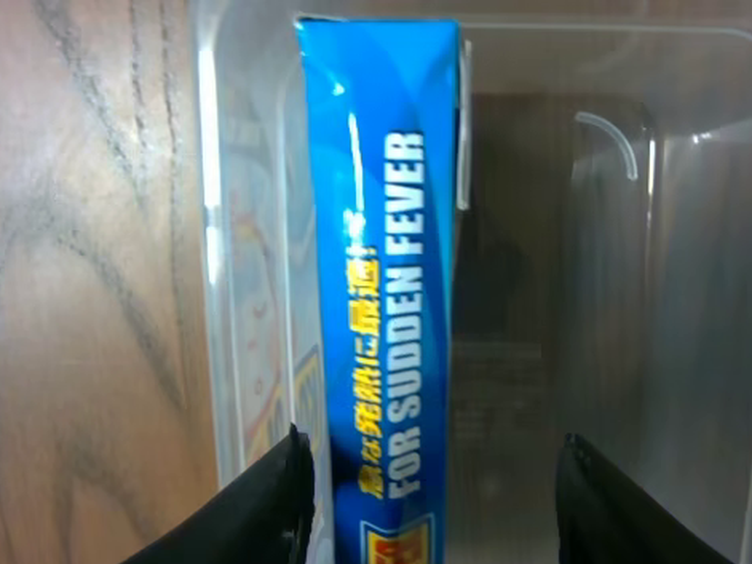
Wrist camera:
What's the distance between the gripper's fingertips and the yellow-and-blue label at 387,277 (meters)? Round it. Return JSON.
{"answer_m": 0.04}
